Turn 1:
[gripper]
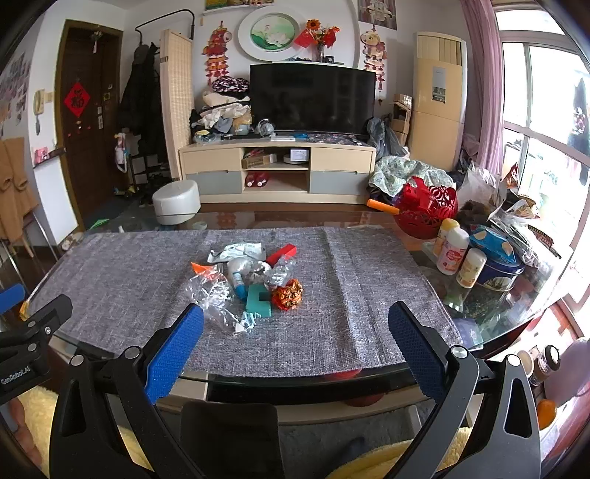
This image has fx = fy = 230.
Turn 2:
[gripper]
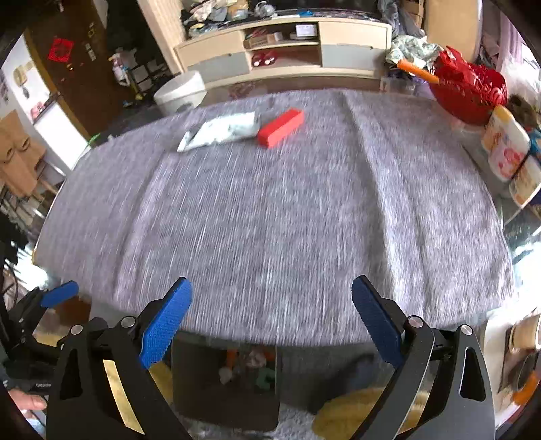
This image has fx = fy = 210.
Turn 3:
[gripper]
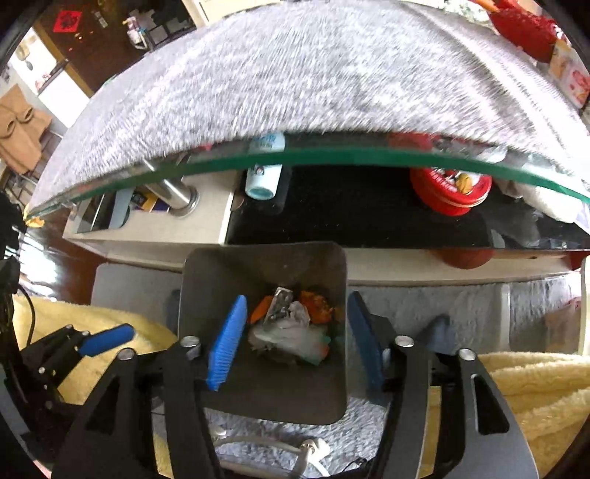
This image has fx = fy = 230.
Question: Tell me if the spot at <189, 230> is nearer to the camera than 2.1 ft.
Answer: yes

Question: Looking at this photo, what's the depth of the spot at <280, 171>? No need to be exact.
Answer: Maybe 1 ft.

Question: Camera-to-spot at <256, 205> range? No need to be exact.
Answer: It's 1 ft away.

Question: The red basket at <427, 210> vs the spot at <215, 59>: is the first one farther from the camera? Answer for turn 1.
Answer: no

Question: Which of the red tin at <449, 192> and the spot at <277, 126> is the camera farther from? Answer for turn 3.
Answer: The red tin at <449, 192> is more distant.

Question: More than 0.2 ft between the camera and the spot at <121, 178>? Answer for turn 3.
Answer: yes

